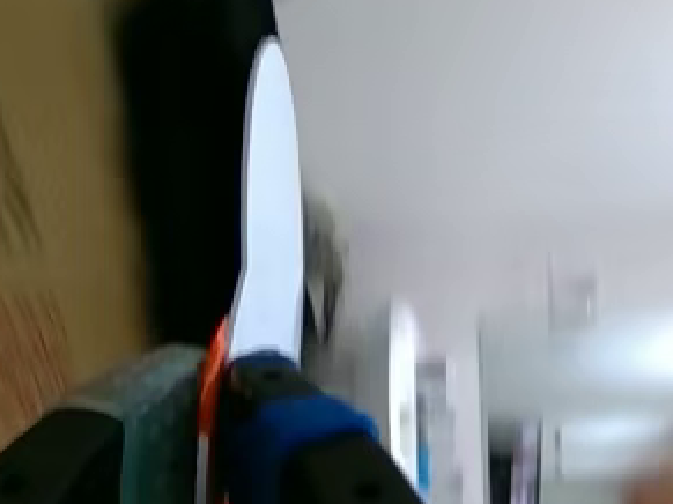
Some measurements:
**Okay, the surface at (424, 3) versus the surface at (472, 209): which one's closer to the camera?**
The surface at (424, 3)

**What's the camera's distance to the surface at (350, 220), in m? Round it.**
2.5 m

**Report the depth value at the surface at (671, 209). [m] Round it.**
2.3 m

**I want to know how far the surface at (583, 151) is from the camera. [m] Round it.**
2.1 m

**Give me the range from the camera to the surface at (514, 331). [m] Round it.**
2.6 m

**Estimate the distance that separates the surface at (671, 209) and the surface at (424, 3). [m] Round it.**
1.0 m

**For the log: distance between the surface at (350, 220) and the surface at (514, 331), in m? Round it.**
0.6 m

